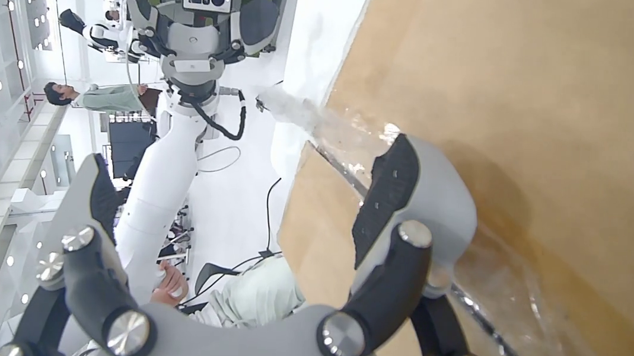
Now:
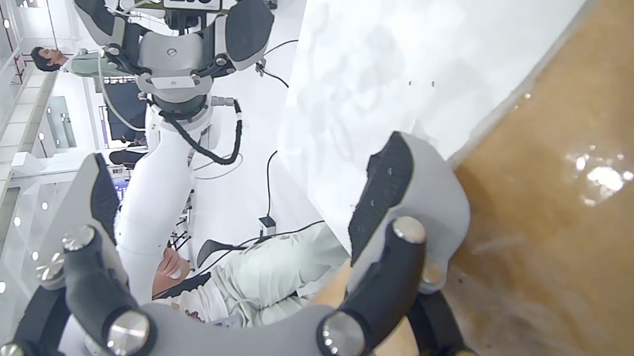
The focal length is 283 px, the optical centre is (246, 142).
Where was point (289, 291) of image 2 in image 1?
[285, 311]
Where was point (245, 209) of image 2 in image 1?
[245, 245]
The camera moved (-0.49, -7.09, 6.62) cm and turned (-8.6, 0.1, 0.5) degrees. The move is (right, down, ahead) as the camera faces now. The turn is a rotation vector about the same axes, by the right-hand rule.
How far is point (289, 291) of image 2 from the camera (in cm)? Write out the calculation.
Same point in image 1: (285, 311)
Lens distortion: small
With the camera's turn undone = (285, 311) rotated by (8.6, -0.1, -0.5) degrees = (283, 257)
Disparity in y = 257 − 291 = -34 px
Pixels from centre = 257 − 142 = 115 px
Depth = (focal length × move down − pixels from centre × move ahead) / disparity = (283 × (-7.09) − 115 × 6.62) / (-34) = (-2006.47 − 761.3) / (-34) = -2767.77 / (-34) = 81.4 cm
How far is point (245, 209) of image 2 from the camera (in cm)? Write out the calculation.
Same point in image 1: (245, 245)
Lens distortion: small
With the camera's turn undone = (245, 245) rotated by (8.6, -0.1, -0.5) degrees = (245, 199)
Disparity in y = 199 − 209 = -10 px
Pixels from centre = 199 − 142 = 57 px
Depth = (focal length × move down − pixels from centre × move ahead) / disparity = (283 × (-7.09) − 57 × 6.62) / (-10) = (-2006.47 − 377.34) / (-10) = -2383.81 / (-10) = 238.4 cm
